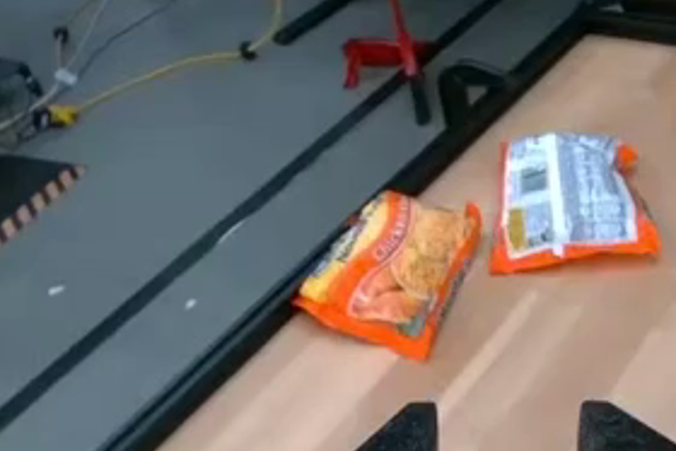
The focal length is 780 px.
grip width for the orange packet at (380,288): 9.4 cm.
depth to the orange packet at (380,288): 55.4 cm.
